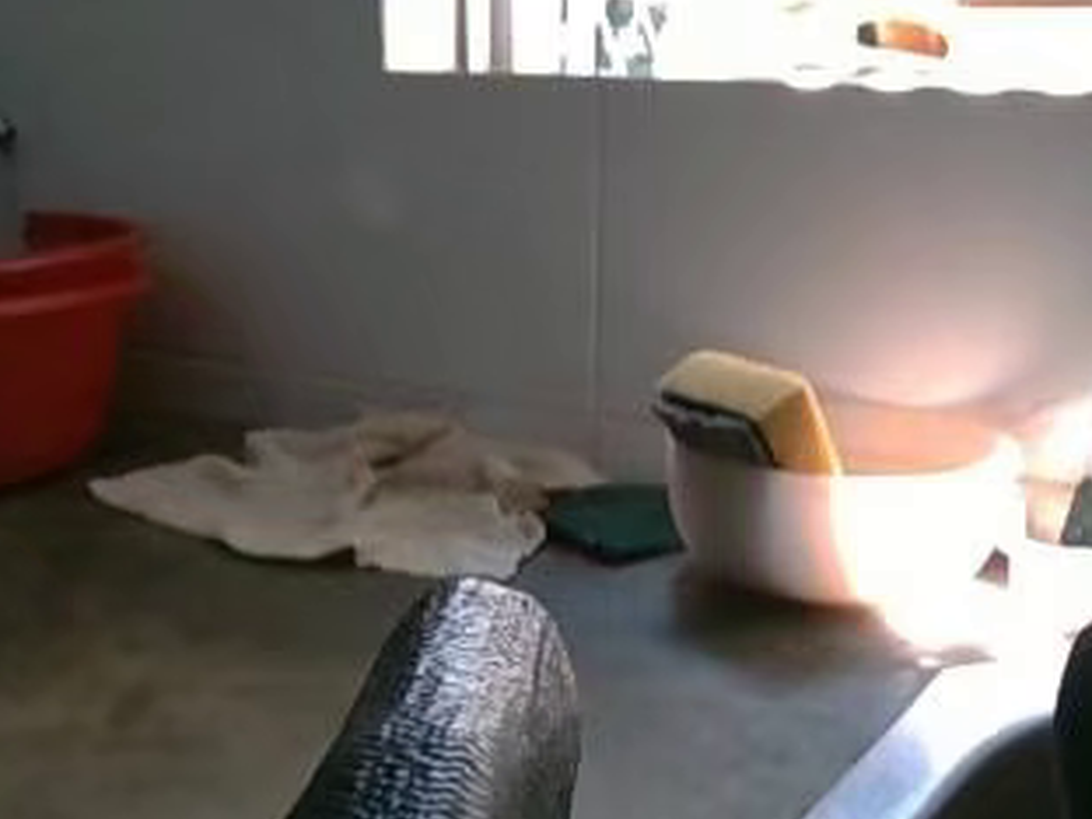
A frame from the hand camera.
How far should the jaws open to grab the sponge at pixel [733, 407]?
Around 36 millimeters, I'd say.
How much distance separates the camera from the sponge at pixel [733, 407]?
Roughly 507 millimeters.
